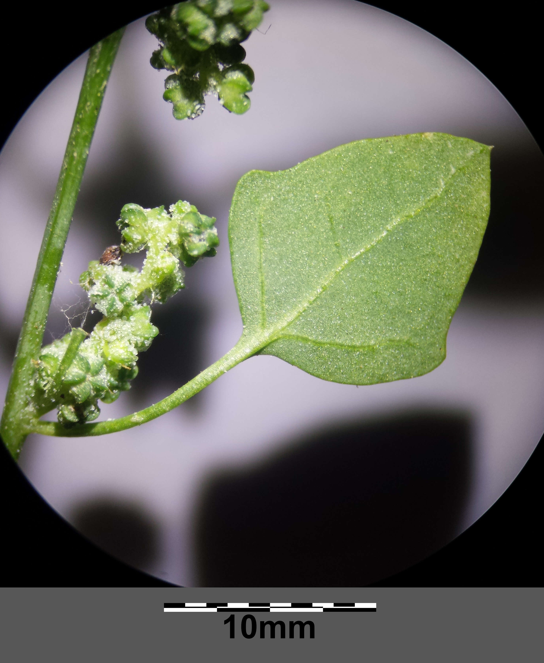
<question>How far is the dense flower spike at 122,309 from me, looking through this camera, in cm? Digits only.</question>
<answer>3.1</answer>
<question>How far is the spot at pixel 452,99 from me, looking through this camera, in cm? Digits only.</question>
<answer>4.0</answer>
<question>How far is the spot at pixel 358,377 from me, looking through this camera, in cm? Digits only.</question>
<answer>3.4</answer>
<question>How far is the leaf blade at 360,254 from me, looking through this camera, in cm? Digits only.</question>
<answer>3.3</answer>
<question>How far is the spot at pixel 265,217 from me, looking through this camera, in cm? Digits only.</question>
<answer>3.4</answer>
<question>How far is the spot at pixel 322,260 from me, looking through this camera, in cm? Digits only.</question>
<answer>3.4</answer>
